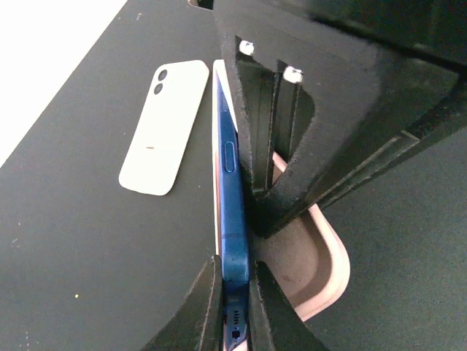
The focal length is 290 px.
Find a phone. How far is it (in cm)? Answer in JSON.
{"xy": [153, 160], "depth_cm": 29.3}
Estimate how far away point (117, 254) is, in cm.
29.2
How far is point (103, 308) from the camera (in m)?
0.277
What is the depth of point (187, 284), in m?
0.236
